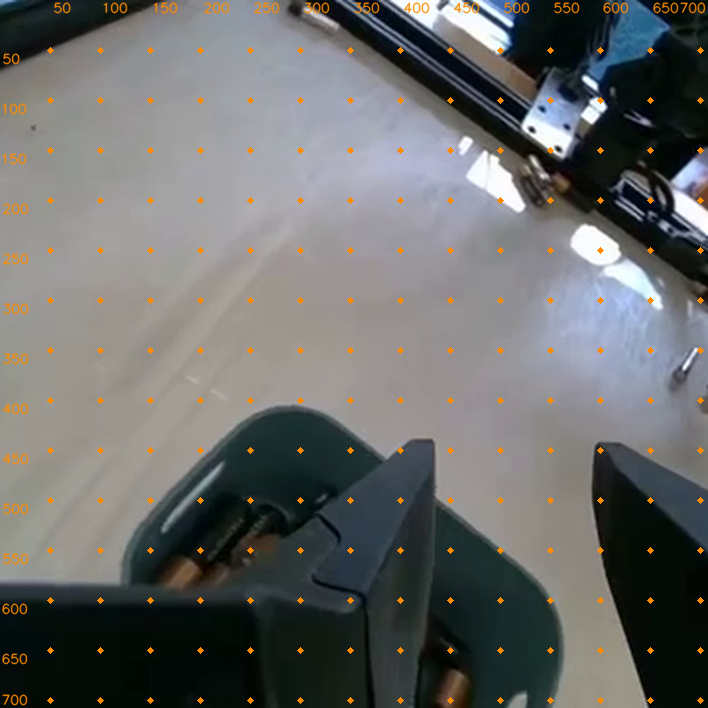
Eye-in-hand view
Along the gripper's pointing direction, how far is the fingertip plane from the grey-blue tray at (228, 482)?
about 4.9in
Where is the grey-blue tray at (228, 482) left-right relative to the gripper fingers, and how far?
3.7in to the left
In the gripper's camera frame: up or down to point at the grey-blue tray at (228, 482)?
down
